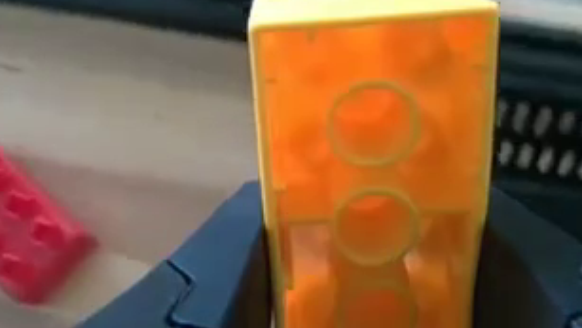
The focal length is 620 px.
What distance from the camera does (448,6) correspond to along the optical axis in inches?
2.95

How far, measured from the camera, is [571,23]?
0.736ft

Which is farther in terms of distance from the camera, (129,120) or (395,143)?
(129,120)

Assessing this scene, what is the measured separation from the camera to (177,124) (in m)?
0.26

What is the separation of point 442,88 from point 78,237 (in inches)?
7.25

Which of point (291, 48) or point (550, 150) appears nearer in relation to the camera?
point (291, 48)

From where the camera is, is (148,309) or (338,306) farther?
(338,306)

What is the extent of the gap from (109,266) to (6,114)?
86 millimetres

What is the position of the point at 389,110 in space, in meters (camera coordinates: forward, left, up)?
(0.079, -0.013, 0.007)

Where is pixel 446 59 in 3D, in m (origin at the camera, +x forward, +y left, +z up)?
(0.076, -0.019, 0.013)

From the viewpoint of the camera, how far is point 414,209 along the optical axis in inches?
3.31

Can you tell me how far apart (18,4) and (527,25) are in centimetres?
22.9

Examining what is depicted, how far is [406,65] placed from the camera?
0.08 m

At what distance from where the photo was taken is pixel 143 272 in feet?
0.79

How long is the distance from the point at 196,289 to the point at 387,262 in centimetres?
2.9

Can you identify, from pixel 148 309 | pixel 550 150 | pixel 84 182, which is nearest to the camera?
pixel 148 309

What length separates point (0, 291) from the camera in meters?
0.24

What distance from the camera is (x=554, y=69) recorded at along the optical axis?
8.57 inches

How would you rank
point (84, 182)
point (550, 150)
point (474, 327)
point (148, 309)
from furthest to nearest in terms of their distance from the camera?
point (84, 182)
point (550, 150)
point (474, 327)
point (148, 309)

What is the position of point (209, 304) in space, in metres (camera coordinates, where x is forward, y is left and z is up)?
(0.068, 0.009, -0.015)

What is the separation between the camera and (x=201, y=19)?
26.4 centimetres

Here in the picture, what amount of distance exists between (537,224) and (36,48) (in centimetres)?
25.3

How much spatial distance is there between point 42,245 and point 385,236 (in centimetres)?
17.2
